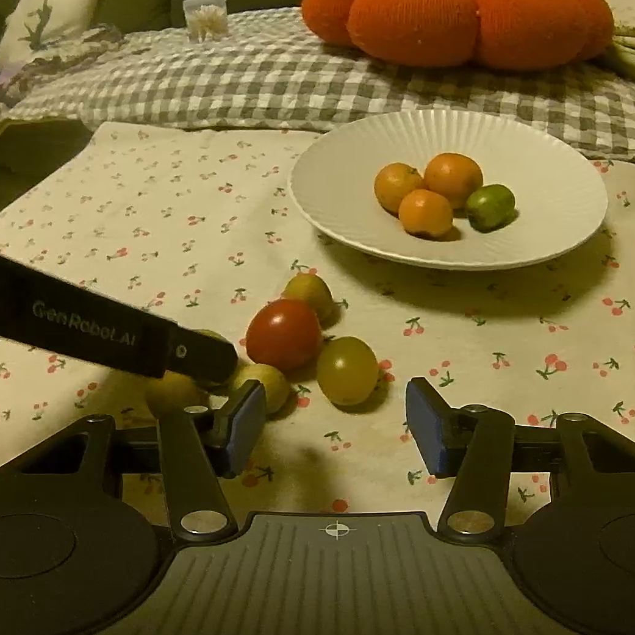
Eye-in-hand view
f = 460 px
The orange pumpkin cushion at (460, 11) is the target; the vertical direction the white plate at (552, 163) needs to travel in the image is up.
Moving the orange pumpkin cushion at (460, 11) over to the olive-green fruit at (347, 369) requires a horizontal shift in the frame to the left.
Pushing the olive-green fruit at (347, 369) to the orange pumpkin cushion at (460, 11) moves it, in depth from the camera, farther
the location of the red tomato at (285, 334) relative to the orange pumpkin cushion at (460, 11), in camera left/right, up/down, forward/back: 14 centimeters to the left, 27 centimeters down and 14 centimeters back
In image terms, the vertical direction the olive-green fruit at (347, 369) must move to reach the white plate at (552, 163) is up.
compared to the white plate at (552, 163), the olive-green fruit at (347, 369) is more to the left in this shot.
